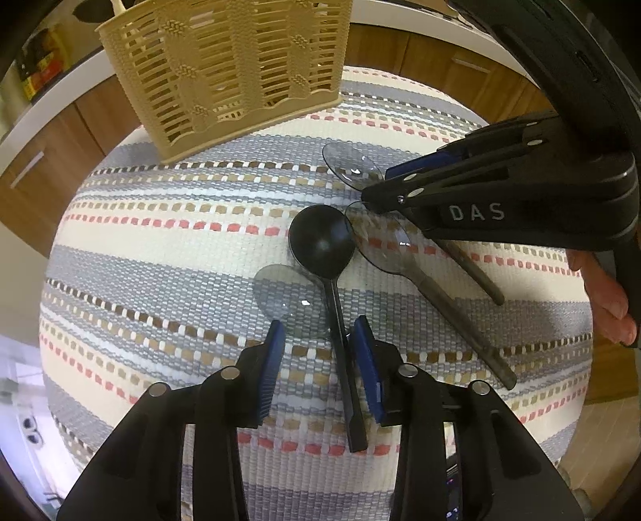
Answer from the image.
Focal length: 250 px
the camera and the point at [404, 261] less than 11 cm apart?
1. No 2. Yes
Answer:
1. No
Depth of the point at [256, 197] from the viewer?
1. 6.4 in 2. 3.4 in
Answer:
1. 6.4 in
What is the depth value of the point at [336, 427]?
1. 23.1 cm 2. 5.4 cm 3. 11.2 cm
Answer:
3. 11.2 cm
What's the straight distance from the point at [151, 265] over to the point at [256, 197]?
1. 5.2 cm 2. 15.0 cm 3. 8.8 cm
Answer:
3. 8.8 cm
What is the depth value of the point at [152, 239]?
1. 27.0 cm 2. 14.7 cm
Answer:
2. 14.7 cm
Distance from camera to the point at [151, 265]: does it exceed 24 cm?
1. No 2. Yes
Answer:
1. No
